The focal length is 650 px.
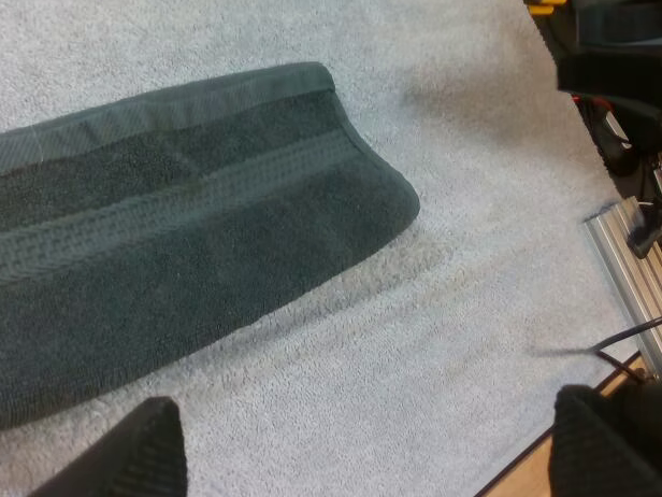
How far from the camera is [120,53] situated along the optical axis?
38.5 centimetres

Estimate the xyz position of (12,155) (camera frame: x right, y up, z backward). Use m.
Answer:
(-0.159, 0.047, -0.333)

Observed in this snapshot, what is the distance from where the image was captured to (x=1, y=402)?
295 mm

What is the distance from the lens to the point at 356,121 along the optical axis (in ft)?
1.55

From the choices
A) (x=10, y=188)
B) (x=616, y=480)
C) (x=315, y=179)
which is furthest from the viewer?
(x=315, y=179)

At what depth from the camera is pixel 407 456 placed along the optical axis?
401 millimetres

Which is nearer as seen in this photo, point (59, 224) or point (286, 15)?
point (59, 224)

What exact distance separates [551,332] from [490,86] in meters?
0.22

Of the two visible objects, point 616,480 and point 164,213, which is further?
point 164,213

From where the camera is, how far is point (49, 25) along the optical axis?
366 millimetres

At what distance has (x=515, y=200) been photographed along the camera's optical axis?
542 mm

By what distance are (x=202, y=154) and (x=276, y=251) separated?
0.237ft

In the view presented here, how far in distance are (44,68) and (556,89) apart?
1.529 feet

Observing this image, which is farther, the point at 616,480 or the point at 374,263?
the point at 374,263

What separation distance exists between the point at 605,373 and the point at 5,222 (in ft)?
1.47

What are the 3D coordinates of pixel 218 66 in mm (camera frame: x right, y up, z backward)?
(-71, 116, -421)

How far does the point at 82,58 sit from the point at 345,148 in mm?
173

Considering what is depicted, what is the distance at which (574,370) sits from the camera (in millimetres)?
511

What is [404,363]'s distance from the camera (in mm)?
424

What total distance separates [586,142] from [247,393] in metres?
0.44

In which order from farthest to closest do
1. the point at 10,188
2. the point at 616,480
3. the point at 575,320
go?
1. the point at 575,320
2. the point at 10,188
3. the point at 616,480

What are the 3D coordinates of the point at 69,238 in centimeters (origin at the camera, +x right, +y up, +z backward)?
(-13.3, 0.5, -33.6)

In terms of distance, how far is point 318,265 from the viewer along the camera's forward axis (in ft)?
1.34
